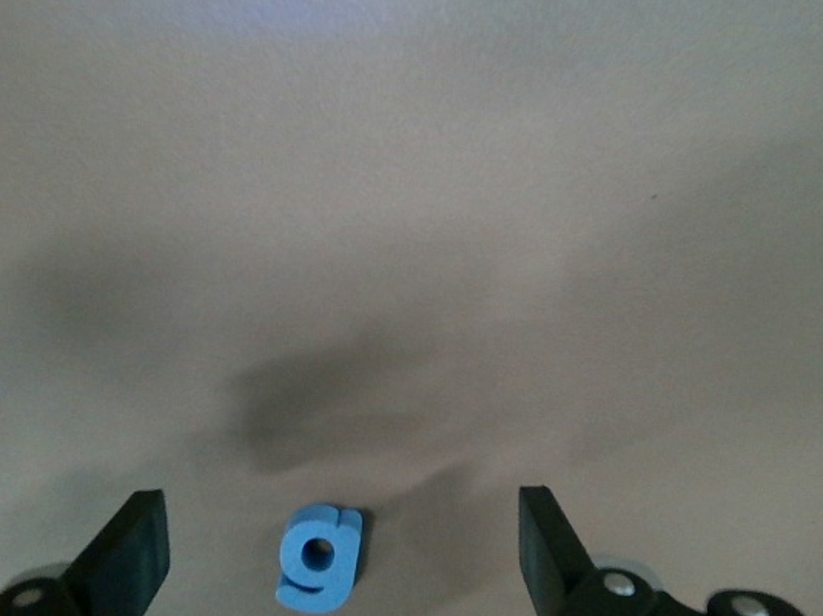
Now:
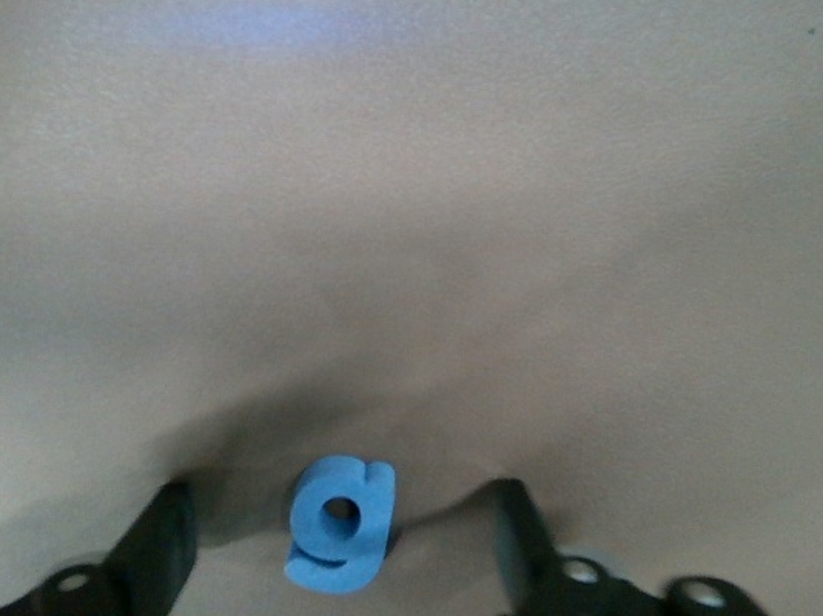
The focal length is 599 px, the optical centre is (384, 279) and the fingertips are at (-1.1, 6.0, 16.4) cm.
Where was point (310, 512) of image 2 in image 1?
[296, 549]
